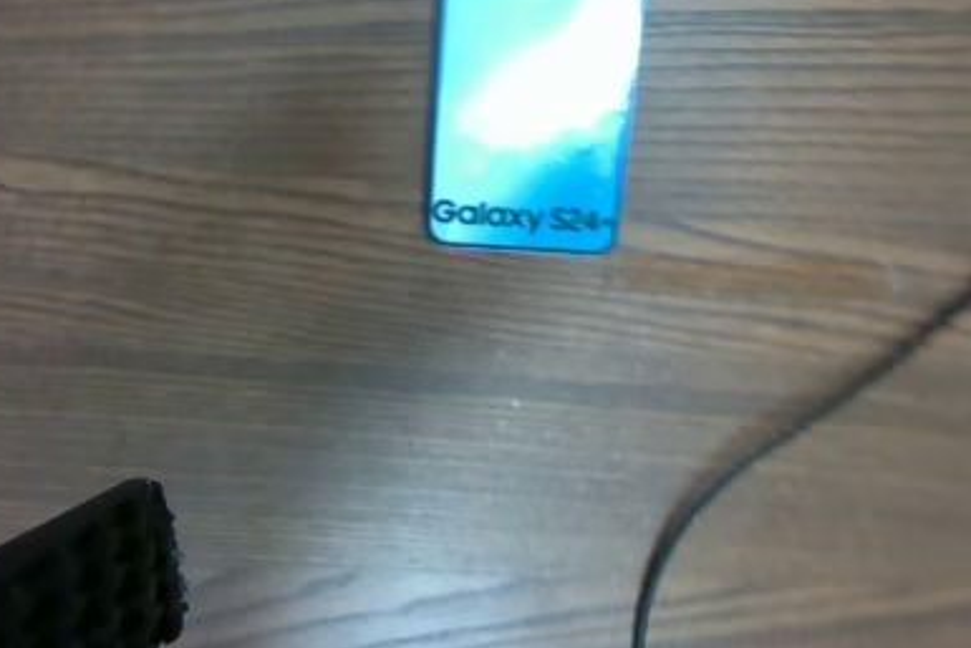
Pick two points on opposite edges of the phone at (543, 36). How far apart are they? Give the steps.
Physical size ≈ 7.5 cm
Endpoints: (440, 29), (638, 43)
Size in pixels = √((638 - 440)² + (43 - 29)²) = 198 px
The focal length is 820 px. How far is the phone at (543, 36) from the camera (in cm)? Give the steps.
Depth = focal length · physical size / size in pixels = 820 · 7.5 / 198 = 31.1 cm
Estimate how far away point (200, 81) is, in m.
0.30
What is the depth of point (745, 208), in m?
0.34
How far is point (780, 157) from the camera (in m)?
0.34
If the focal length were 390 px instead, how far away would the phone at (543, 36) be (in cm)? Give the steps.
Depth = focal length · physical size / size in pixels = 390 · 7.5 / 198 = 14.8 cm
